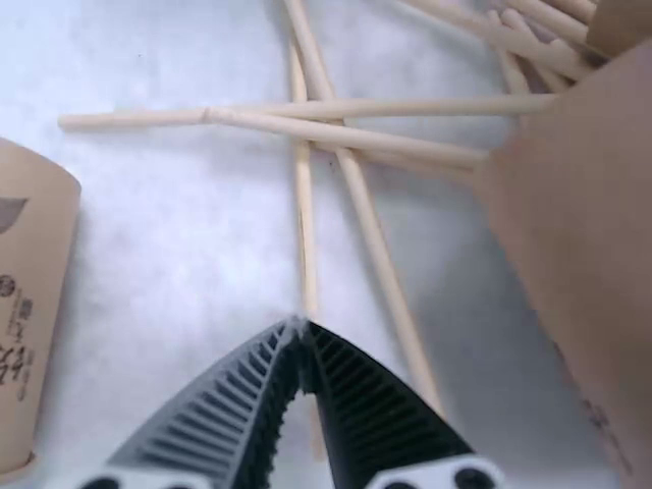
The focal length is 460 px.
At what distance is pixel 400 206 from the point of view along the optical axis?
0.427ft

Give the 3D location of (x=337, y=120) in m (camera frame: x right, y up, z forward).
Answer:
(0.007, 0.035, 0.136)

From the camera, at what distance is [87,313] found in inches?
5.51

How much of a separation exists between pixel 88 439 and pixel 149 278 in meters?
0.051

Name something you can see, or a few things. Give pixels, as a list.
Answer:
- cup (581, 234)

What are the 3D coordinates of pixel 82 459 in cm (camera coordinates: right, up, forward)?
(-6.9, -6.6, 13.8)

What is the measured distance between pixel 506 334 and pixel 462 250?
25 mm

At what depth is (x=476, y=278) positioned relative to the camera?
12.6 cm

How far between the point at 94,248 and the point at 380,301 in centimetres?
8.7

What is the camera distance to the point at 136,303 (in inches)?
5.50

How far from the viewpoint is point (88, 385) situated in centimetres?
13.8

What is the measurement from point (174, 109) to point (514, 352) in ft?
0.395

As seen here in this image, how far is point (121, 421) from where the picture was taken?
0.137 m

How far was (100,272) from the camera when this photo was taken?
14.0cm

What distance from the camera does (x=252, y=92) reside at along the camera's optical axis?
138mm
